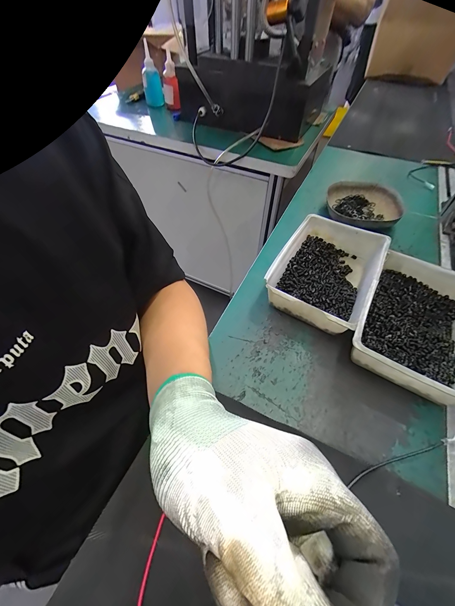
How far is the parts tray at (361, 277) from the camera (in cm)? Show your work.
Endpoints: (352, 226), (306, 323)
Actual size ≈ 17.0 cm
Size in the image = sqrt((352 - 306)^2 + (323 - 226)^2) = 107 px
Focal length ≈ 250 px
Depth = focal length * actual size / size in the image = 250 * 17.0 / 107 = 39.7 cm
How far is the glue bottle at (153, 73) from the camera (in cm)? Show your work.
Endpoints: (144, 37), (155, 108)
Actual size ≈ 24.6 cm
Size in the image = sqrt((155 - 144)^2 + (108 - 37)^2) = 72 px
Depth = focal length * actual size / size in the image = 250 * 24.6 / 72 = 85.4 cm
